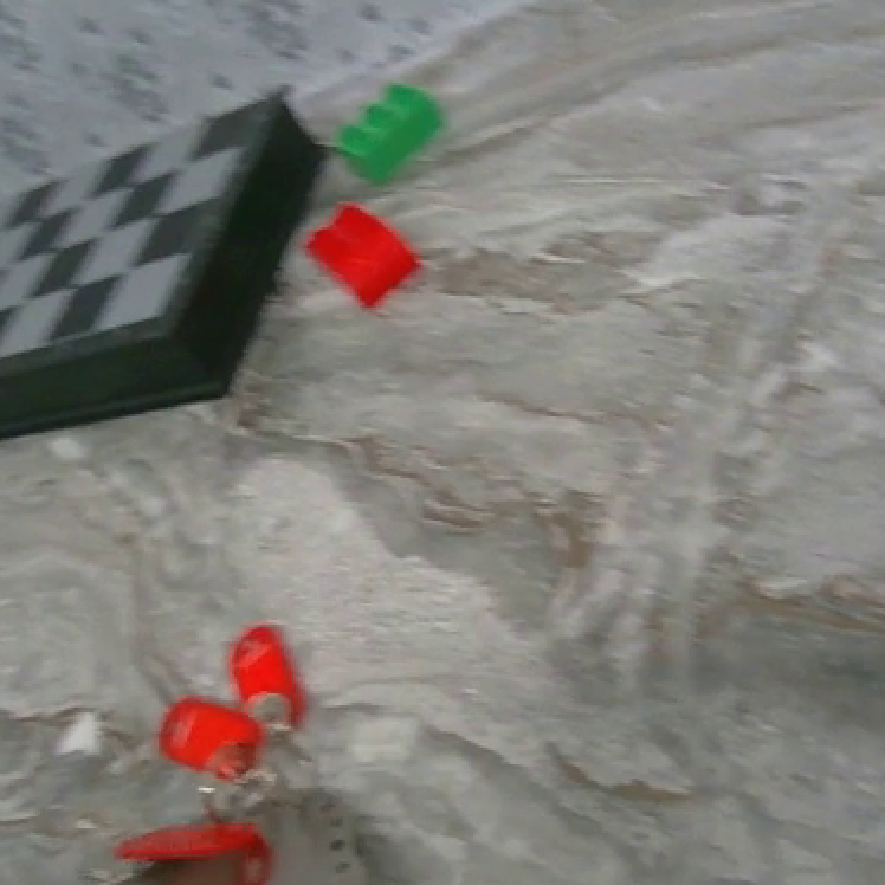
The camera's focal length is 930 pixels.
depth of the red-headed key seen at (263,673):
311 millimeters
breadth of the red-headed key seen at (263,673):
20 millimeters
